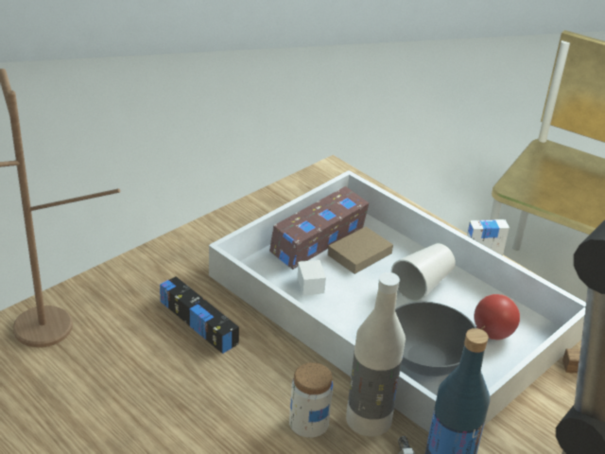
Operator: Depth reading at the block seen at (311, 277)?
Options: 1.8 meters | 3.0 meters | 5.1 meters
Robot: 1.8 meters
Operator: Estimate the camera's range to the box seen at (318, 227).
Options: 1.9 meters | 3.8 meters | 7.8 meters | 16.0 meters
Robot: 1.9 meters
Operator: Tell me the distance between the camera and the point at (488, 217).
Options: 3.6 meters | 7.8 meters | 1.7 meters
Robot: 3.6 meters
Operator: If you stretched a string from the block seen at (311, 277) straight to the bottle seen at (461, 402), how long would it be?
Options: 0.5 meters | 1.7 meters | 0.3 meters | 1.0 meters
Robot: 0.5 meters
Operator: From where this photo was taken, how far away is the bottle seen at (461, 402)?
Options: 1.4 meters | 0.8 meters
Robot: 1.4 meters
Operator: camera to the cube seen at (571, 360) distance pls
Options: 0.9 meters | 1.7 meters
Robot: 1.7 meters
